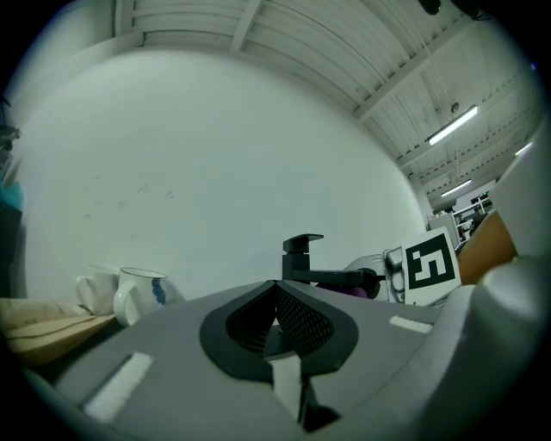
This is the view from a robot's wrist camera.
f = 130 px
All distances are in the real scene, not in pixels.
Question: Any idea how far pixel 219,197 is from pixel 312,216? No need to be exact. Spell it out.
Answer: Twenty-six centimetres.

Question: What's the z-distance of pixel 281,114 from the camera? No need to be exact. Spell it out.
Answer: Fifty-one centimetres.

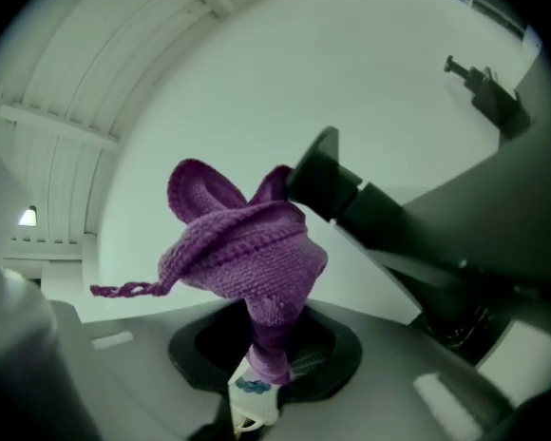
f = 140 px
Question: Any idea how far pixel 215,220 is from pixel 355,105? No need to be exact. Spell it out.
Answer: Twenty-five centimetres.

Question: What's the z-distance of pixel 154,174 from the camera? No need to be exact. Spell it out.
Answer: Thirty-seven centimetres.

